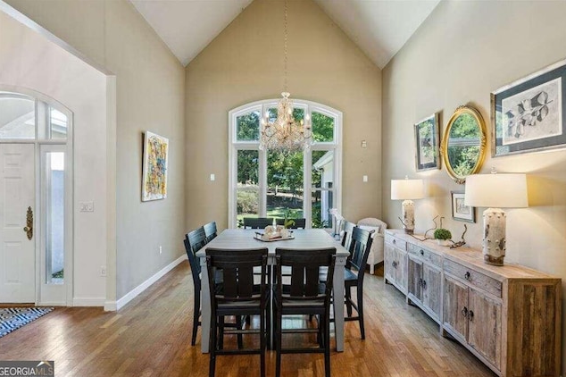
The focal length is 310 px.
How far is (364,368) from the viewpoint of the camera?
2455 mm

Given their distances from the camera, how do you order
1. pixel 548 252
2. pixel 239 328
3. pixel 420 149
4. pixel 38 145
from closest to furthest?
pixel 548 252, pixel 239 328, pixel 38 145, pixel 420 149

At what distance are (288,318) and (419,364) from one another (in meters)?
1.35

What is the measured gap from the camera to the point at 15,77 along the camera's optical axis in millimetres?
3651

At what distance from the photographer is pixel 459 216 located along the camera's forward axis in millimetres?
3439

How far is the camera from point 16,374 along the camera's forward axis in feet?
7.89

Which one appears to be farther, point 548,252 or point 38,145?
point 38,145

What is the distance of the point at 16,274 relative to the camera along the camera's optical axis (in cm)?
377

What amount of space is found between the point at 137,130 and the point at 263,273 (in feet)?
9.72

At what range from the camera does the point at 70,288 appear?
3713mm

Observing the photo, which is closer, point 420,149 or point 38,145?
point 38,145

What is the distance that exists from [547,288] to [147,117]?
478cm

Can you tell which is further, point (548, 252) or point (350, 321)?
point (350, 321)

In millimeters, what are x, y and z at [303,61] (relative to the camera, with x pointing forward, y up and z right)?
(6121, 2525, 415)

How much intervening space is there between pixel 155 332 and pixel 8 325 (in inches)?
61.7

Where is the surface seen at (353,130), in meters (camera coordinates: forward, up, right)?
(6.19, 1.16, 1.42)

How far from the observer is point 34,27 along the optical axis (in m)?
2.54

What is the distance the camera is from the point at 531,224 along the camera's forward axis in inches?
96.8

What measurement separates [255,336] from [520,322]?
2.17 meters

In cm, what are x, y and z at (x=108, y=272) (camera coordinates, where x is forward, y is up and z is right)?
(361, -98, -205)

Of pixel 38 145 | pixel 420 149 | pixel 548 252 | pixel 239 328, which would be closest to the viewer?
pixel 548 252

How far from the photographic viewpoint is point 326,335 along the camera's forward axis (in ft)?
7.44

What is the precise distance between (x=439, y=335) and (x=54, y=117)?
196 inches
